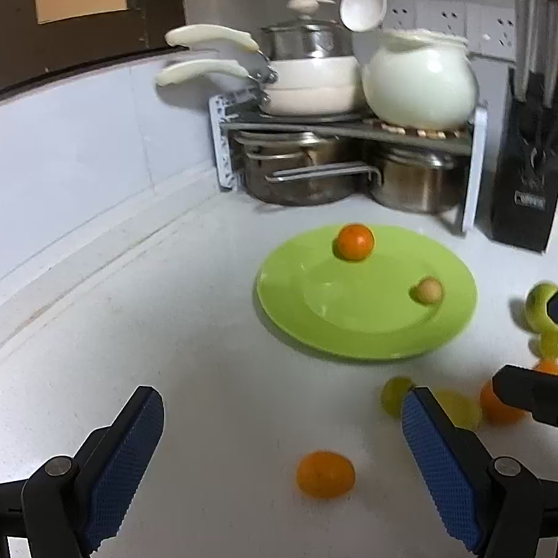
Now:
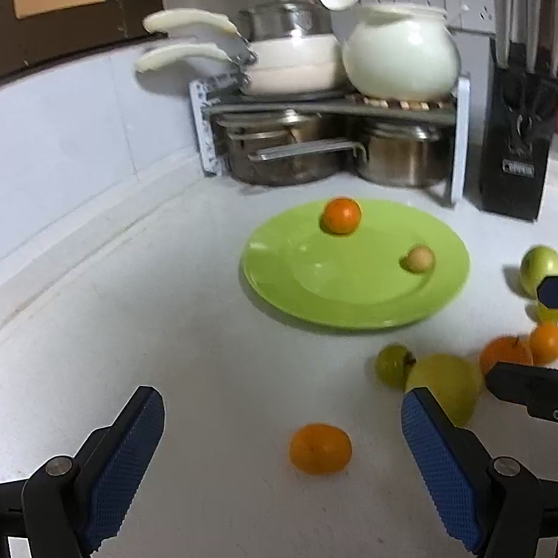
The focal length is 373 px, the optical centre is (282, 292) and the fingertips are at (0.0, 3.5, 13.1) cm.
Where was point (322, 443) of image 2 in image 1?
[327, 470]
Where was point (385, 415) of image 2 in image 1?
[388, 445]
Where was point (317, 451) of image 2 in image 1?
[322, 477]
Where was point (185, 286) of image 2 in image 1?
[198, 303]
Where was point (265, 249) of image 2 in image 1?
[278, 272]
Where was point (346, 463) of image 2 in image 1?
[349, 488]
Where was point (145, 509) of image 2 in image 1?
[146, 511]
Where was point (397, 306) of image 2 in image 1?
[404, 337]
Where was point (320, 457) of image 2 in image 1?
[325, 482]
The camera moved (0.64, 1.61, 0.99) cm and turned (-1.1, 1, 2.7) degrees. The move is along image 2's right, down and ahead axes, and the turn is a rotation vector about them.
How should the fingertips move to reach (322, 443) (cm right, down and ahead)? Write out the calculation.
In image 1: (327, 470)
Lens distortion: too large to triangulate
Depth by eye ≈ 19.3 cm
Right of the camera ≈ 2.2 cm
Down from the camera ≈ 8.3 cm
Offset = (right, down, depth) - fingertips = (2.2, 8.3, 19.3) - (0.0, 3.5, 13.1) = (2.2, 4.8, 6.2) cm
Would closing now pinch that exact spot? no
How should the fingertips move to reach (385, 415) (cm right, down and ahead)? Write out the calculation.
In image 1: (388, 445)
Lens distortion: too large to triangulate
Depth by eye ≈ 23.1 cm
Right of the camera ≈ 6.8 cm
Down from the camera ≈ 8.2 cm
Offset = (right, down, depth) - fingertips = (6.8, 8.2, 23.1) - (0.0, 3.5, 13.1) = (6.8, 4.7, 10.0) cm
Would closing now pinch that exact spot? no
